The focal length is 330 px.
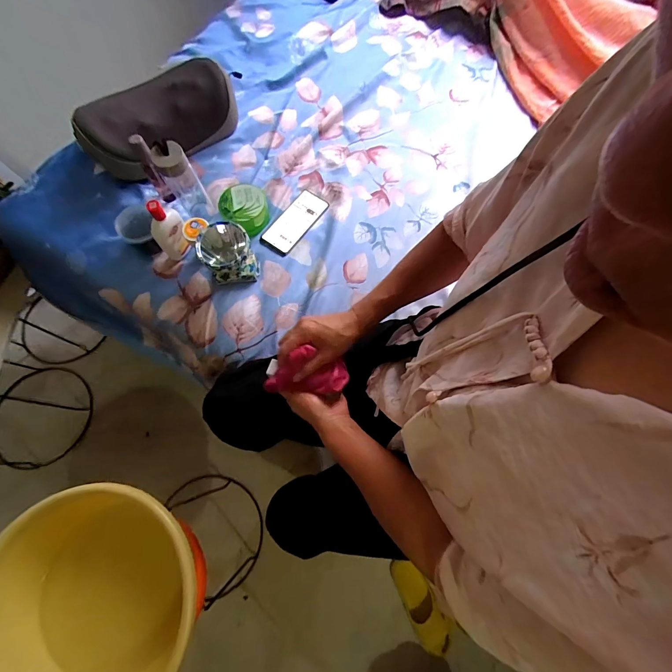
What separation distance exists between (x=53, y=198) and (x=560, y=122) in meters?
0.946

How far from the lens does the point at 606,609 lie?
15.8 centimetres

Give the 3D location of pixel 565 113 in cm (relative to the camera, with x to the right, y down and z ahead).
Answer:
(17.1, -16.6, 24.5)

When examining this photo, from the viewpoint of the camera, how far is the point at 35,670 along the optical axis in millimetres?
528

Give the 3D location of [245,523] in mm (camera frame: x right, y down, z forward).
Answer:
(-288, 598, 1046)

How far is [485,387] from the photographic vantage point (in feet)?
0.840

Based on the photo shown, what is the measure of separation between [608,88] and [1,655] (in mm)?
1000

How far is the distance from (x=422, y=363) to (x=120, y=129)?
78.8 centimetres

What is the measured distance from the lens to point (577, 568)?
0.174 metres

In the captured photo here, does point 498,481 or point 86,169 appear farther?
point 86,169

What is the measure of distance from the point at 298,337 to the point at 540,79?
36.98 inches

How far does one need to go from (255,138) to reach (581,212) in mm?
794

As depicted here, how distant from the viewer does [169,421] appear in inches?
44.24

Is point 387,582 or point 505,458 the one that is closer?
point 505,458

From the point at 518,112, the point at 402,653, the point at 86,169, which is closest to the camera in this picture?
the point at 86,169

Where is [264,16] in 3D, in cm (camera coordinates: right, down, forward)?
(-20.7, -91.7, 94.4)

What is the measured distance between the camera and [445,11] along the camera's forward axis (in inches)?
35.49

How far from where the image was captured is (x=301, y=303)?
0.673 metres

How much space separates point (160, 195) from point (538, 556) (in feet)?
2.855

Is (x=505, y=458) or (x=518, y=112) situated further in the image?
(x=518, y=112)

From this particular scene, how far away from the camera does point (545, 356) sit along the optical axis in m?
0.217

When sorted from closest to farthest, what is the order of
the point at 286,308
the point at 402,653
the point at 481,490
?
1. the point at 481,490
2. the point at 286,308
3. the point at 402,653

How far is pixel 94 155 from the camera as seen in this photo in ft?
2.237
